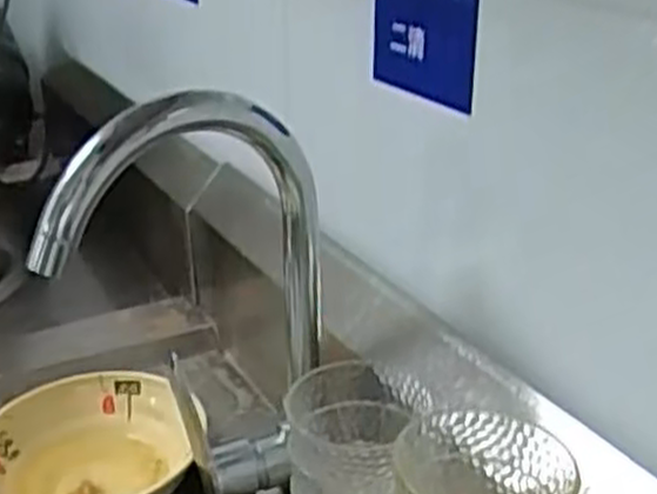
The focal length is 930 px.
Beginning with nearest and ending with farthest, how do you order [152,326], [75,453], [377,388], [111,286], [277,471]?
1. [377,388]
2. [277,471]
3. [75,453]
4. [152,326]
5. [111,286]

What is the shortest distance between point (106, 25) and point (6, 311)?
0.53 metres

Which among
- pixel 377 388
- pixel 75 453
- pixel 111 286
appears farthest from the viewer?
pixel 111 286

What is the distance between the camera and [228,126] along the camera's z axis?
51.5 centimetres

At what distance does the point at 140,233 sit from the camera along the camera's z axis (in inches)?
39.16

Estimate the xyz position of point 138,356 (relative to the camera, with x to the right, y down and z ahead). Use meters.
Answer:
(-0.180, 0.104, 0.864)

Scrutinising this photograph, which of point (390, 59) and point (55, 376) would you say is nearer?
point (390, 59)

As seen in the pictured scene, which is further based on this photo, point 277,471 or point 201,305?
point 201,305

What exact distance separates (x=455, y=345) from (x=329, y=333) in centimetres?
12.2

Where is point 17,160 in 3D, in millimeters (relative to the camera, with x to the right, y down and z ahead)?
(-441, -122, 1301)

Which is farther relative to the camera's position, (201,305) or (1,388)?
(201,305)

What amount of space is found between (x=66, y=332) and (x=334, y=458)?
456 mm

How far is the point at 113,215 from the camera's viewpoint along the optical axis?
98.2cm

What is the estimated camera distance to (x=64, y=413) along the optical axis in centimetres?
78.5

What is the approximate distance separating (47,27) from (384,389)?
3.421ft

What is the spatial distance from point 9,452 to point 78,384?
0.276 ft

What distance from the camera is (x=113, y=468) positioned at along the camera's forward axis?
0.76m

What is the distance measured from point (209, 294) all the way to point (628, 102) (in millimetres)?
495

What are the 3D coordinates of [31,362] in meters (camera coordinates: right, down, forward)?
(-0.276, 0.107, 0.843)

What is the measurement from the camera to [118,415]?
796 millimetres

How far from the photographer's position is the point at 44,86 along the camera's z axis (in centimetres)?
129.8

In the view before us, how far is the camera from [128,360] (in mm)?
860

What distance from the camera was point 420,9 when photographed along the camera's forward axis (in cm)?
57.9
